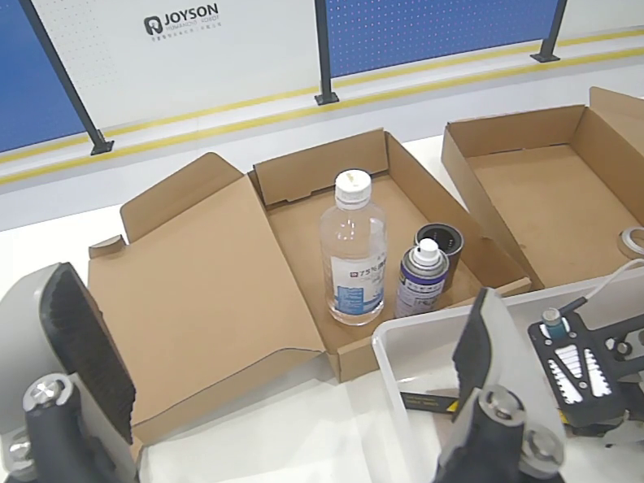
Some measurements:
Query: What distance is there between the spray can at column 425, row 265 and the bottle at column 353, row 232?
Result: The actual distance between the spray can at column 425, row 265 and the bottle at column 353, row 232 is close to 7.7 cm.
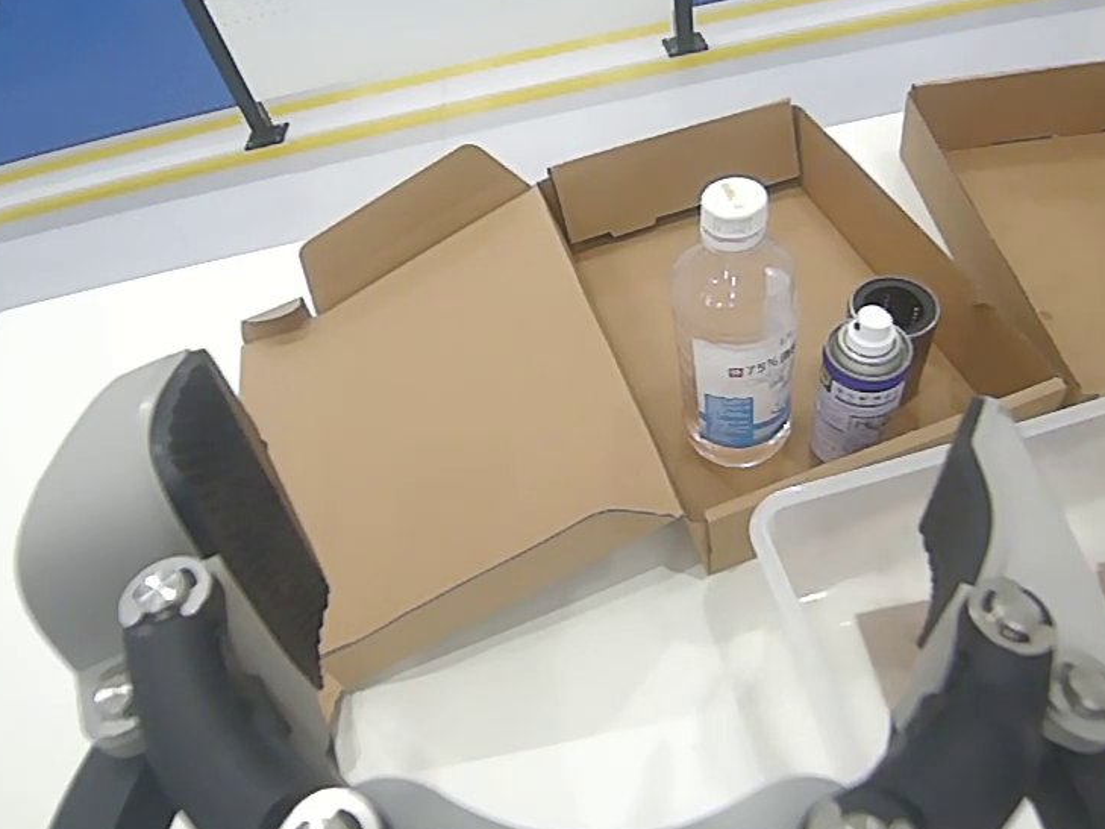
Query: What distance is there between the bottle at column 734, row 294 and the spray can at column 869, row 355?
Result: The actual distance between the bottle at column 734, row 294 and the spray can at column 869, row 355 is close to 7.7 cm.
